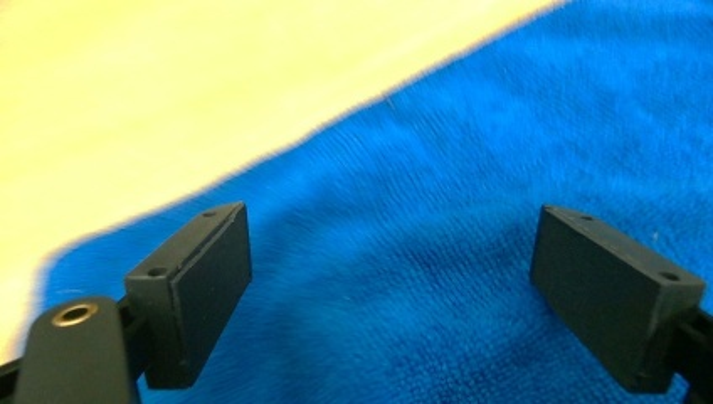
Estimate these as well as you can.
**Straight-line distance, the blue towel at 471,221 to the spot at pixel 591,51 (millimeters)? Number only.**
95

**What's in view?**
A blue towel, a pale yellow surface and black gripper jaws.

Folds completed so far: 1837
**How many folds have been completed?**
1837 folds have been completed so far.

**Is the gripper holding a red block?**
No, the gripper's jaws are open and there is nothing between them.

**Report the depth value at the spot at pixel 416,223. In millimeters, please. Number only.**
124

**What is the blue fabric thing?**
A towel.

**Is the blue towel at 471,221 further away from the camera than the spot at pixel 258,110? (Y/N)**
N

**i need the depth for the spot at pixel 604,266
In millimeters, please. Number only.**
72

